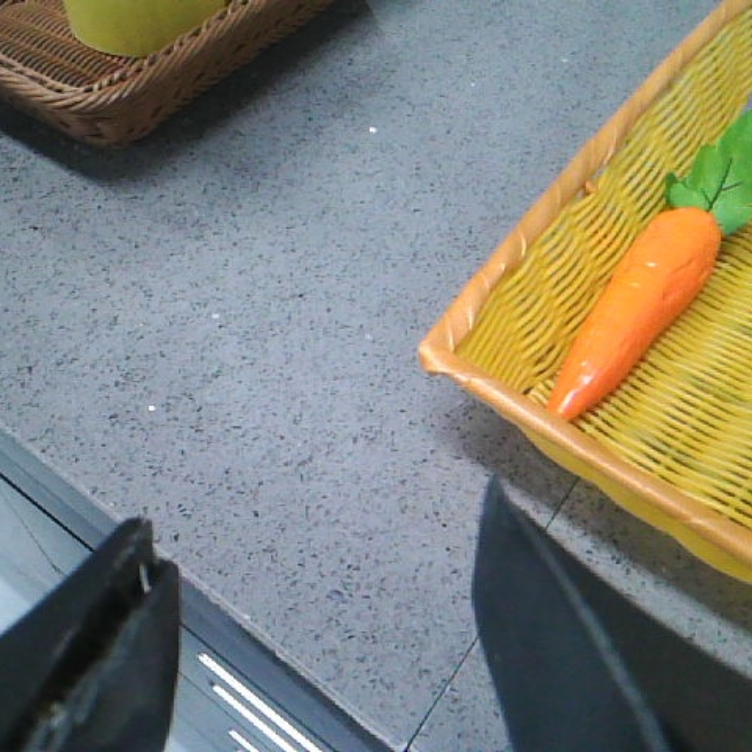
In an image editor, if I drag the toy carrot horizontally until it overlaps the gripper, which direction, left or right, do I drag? left
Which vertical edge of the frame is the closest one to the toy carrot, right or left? right
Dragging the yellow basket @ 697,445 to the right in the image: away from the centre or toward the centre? away from the centre
